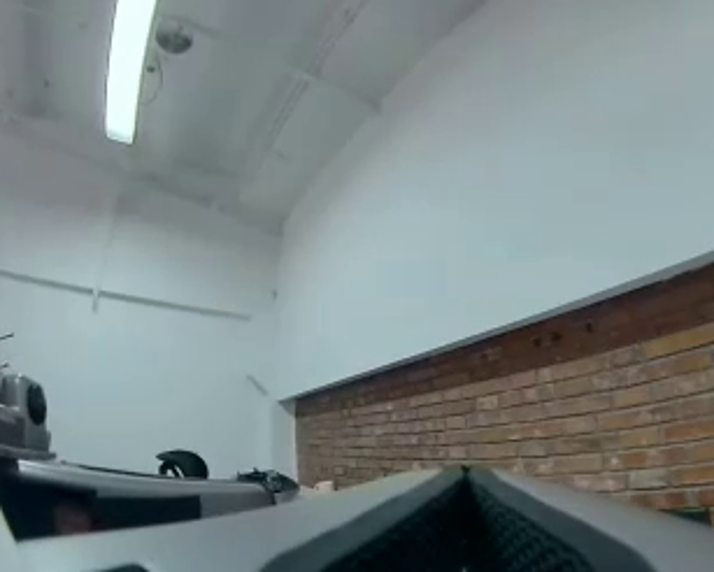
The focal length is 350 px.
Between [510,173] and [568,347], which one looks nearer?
[568,347]

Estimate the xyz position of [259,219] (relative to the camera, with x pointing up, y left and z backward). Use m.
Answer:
(0.657, 0.991, -3.638)

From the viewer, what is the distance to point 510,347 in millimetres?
1155

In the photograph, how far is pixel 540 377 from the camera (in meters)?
1.016

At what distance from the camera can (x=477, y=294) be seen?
1163mm

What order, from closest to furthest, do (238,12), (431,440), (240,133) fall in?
(431,440) < (238,12) < (240,133)

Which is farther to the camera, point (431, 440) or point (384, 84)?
point (384, 84)

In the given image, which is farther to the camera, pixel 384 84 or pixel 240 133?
pixel 240 133

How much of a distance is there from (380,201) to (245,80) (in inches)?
51.70

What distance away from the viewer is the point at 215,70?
219.4cm

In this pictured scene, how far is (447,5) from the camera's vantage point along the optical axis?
1609 millimetres

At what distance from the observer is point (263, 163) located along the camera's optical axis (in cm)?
294.8

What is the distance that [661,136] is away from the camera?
2.159 ft

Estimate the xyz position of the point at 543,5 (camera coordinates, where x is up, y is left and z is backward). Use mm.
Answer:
(1220, -699, -1128)

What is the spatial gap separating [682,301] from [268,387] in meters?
2.982

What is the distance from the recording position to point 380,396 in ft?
6.015

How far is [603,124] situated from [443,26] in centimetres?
137.4

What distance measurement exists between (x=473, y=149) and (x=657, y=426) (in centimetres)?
119.7

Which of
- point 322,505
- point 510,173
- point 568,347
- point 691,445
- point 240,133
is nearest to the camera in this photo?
point 322,505

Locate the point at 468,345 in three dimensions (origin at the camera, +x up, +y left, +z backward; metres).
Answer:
(-0.239, -0.436, -1.341)

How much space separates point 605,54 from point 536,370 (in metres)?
1.106

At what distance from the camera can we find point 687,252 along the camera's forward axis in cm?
57.3

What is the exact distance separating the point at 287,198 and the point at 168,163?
1091mm
